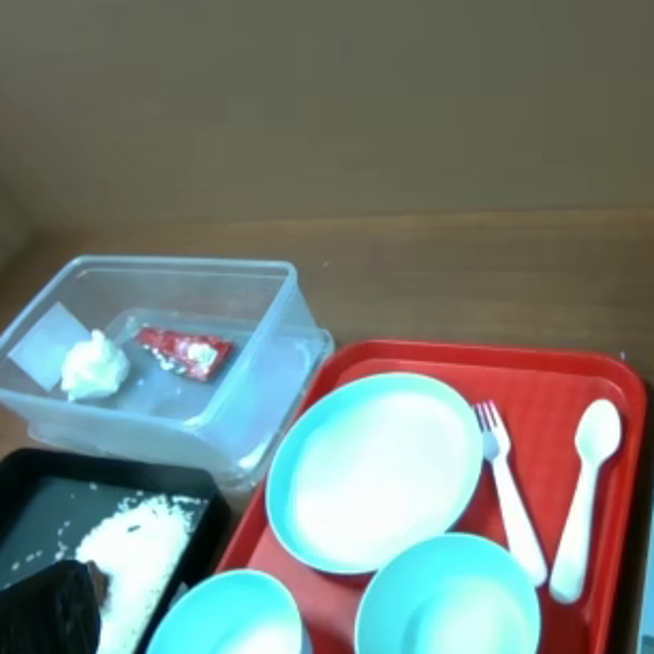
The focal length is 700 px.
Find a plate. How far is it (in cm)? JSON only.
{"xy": [375, 473], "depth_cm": 57.6}
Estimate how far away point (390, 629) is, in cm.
46.9
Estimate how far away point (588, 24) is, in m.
0.57
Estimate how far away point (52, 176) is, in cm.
95.1
